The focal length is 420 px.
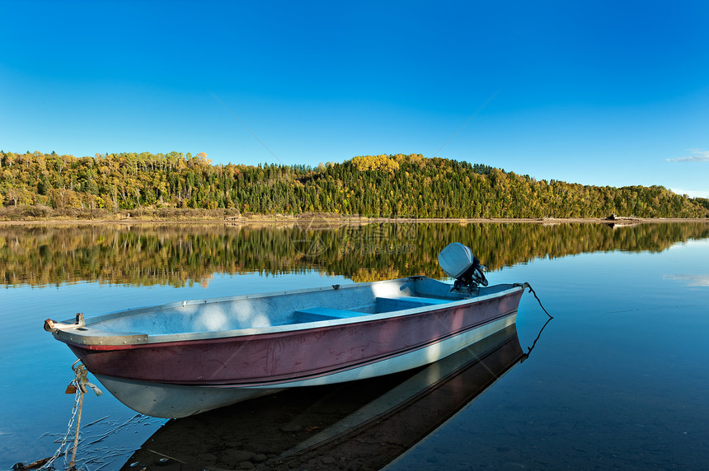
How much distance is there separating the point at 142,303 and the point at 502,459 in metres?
12.2

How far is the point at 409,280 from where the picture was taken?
38.5ft

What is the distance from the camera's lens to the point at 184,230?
2562 inches

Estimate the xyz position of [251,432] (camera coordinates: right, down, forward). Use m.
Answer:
(-1.35, 2.60, 5.58)

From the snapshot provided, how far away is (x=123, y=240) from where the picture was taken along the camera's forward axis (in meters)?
39.1

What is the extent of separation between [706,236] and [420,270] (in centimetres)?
5875

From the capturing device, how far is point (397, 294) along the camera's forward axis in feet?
36.5

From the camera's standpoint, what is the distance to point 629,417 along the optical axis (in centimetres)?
616

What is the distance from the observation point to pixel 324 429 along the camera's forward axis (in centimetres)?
573

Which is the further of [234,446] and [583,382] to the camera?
[583,382]

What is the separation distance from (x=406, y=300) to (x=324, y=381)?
3474 millimetres

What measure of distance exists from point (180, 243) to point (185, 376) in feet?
117

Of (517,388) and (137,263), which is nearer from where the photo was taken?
(517,388)

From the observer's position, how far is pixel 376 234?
5884 cm

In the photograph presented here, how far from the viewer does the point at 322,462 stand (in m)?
4.90

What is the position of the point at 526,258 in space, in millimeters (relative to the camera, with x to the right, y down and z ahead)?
(11350, 1497, 27969)

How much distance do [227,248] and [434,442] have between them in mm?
31243

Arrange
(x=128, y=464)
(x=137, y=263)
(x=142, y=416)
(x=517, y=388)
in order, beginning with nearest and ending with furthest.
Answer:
(x=128, y=464), (x=142, y=416), (x=517, y=388), (x=137, y=263)

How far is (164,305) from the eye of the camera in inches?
258

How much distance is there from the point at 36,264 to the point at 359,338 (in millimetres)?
22672

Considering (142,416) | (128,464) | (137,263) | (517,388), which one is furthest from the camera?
(137,263)

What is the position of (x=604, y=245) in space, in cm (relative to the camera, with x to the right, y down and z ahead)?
(2282, 94, 3862)
